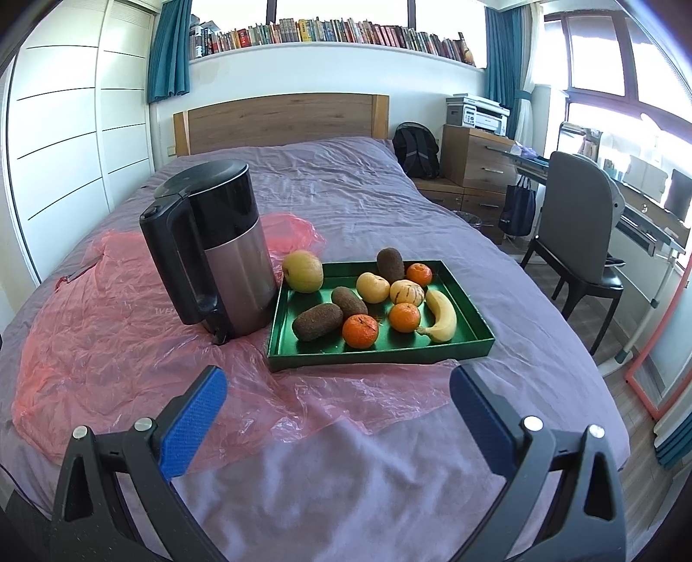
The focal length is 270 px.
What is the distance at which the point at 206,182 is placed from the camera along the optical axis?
251mm

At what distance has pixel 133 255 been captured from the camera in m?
0.522

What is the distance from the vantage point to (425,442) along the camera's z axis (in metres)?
0.227

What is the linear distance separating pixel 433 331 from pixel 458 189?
1.581 m

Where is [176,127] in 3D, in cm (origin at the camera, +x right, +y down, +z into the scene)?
(-118.6, -119.2, 141.8)

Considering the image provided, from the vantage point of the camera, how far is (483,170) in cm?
148.0

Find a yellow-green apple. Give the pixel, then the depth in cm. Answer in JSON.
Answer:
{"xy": [303, 271], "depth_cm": 41.7}

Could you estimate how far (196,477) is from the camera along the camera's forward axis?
0.627ft

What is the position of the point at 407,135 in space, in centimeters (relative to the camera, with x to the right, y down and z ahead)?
(48.3, -107.2, 158.2)

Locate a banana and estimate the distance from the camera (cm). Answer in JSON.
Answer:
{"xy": [442, 316], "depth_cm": 35.7}

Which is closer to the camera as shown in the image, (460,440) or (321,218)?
(460,440)

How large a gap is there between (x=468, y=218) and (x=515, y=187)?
0.400 metres

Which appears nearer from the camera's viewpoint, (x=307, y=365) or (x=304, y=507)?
(x=304, y=507)

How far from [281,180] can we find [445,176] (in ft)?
4.218

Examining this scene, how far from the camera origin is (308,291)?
0.434m

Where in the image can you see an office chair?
(575, 242)

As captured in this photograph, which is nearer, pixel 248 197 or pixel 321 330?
pixel 248 197

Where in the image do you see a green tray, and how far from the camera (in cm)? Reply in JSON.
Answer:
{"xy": [381, 352], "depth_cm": 30.3}

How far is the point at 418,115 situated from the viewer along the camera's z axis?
158.7 centimetres

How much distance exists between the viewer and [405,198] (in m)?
0.920

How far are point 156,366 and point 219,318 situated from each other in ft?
0.394
